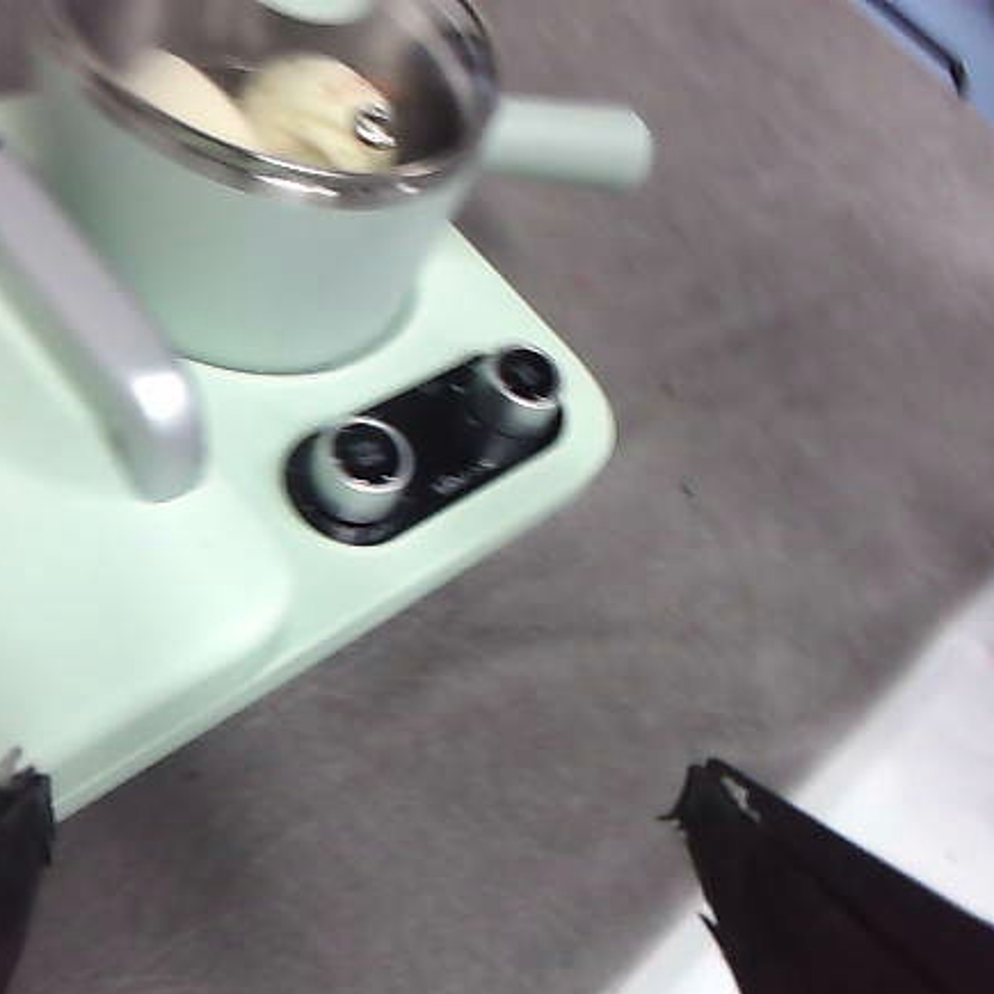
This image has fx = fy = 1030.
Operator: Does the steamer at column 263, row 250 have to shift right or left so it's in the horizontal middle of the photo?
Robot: Right.
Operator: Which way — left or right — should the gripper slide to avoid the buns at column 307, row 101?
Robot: Right.
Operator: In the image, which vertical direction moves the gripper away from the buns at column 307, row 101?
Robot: Down.
